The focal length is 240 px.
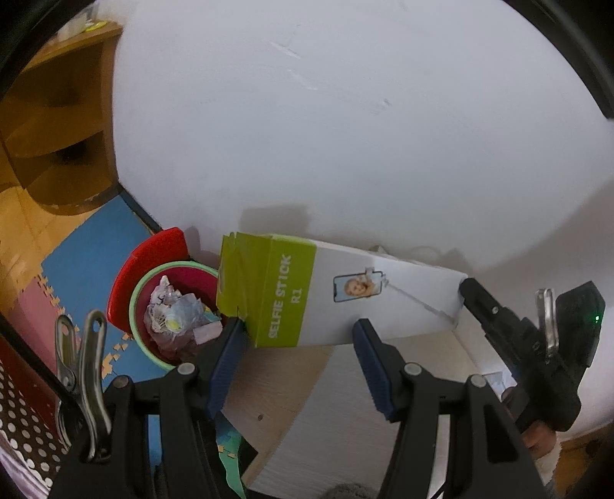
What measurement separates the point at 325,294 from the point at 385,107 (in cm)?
23.9

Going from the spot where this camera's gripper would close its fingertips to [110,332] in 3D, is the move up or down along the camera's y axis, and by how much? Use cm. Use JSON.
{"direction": "down", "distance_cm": 22.4}

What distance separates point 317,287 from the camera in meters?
0.110

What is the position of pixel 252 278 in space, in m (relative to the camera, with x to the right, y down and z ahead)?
(-0.022, 0.007, 0.109)

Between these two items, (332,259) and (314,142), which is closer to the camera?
(332,259)

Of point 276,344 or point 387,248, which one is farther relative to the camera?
point 387,248

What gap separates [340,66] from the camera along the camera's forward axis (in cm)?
19.7

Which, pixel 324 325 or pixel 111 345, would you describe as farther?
pixel 111 345

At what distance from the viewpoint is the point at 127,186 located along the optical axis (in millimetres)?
724

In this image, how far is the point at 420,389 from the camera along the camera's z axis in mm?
62

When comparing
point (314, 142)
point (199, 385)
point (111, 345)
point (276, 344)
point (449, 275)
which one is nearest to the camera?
point (199, 385)

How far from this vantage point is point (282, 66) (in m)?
0.221

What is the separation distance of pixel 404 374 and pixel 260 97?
355 millimetres

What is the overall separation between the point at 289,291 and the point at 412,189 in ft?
0.853

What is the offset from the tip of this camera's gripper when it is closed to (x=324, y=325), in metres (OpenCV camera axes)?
(0.013, -0.004, -0.016)

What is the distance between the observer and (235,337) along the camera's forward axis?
0.325 ft

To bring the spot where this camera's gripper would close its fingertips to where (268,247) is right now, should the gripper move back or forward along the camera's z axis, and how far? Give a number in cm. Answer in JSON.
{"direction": "back", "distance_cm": 3.0}

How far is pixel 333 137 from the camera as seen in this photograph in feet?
0.916

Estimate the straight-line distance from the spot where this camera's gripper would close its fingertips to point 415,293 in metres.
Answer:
0.085

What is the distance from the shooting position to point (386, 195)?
0.305 meters

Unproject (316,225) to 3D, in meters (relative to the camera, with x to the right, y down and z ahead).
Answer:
(0.031, -0.068, 0.412)

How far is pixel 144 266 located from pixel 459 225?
2.038ft

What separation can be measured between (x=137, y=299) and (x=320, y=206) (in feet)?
1.356

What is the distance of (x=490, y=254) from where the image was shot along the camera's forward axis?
0.886ft

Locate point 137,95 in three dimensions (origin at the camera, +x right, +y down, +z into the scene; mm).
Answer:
(-383, -404, 349)

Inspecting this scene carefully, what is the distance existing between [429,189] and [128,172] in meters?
0.912

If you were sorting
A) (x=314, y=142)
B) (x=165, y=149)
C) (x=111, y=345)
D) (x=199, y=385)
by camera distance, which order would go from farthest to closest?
(x=111, y=345) → (x=165, y=149) → (x=314, y=142) → (x=199, y=385)
